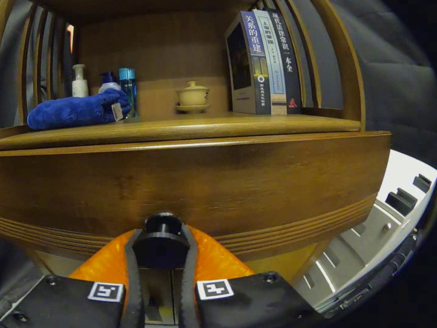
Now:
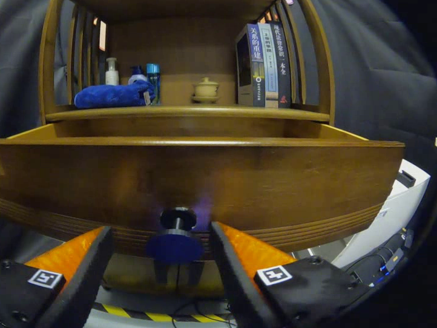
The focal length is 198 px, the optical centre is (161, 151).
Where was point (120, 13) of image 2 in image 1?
[88, 12]
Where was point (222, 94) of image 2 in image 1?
[213, 101]
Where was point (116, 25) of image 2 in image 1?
[85, 26]
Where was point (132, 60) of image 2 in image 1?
[104, 66]
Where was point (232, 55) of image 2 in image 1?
[222, 54]
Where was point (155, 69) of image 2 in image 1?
[129, 74]
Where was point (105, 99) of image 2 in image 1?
[60, 117]
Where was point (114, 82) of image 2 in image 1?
[82, 93]
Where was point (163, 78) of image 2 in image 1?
[141, 86]
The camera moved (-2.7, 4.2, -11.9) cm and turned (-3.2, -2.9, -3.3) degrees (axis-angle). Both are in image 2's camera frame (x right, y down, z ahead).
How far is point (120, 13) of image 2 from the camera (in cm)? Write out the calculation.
Match in image 1: (88, 12)
Lens distortion: too large to triangulate
Depth ≈ 53.8 cm
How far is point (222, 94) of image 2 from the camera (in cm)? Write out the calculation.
Match in image 1: (213, 101)
Lens distortion: too large to triangulate
Depth ≈ 65.0 cm
